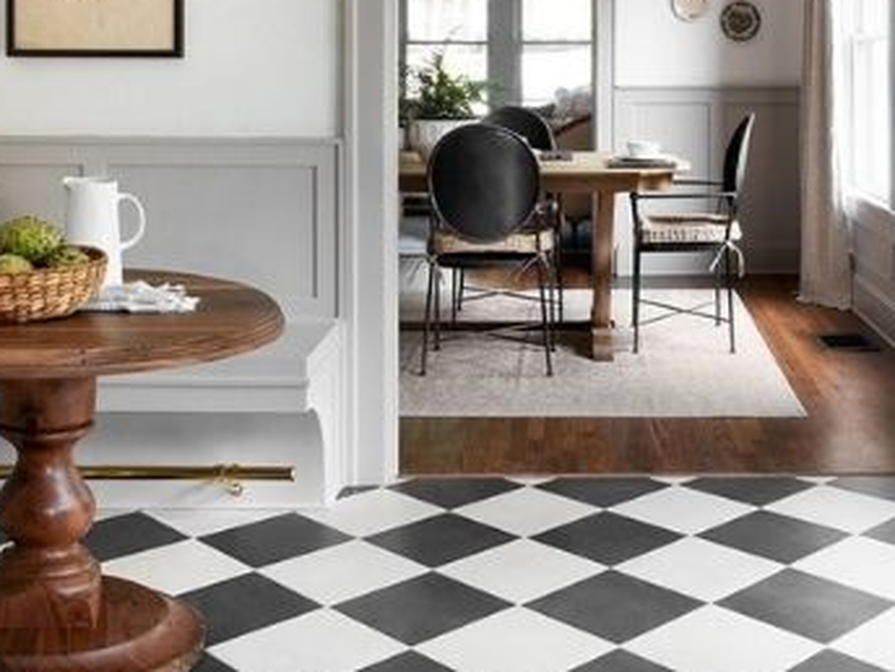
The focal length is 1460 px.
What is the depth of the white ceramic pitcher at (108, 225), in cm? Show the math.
Opposite edges: (105, 178), (105, 287)
Actual size ~ 23.4 cm
Size in the image = 287 - 178 = 109 px
Depth = focal length * actual size / size in the image = 1460 * 23.4 / 109 = 313.4 cm
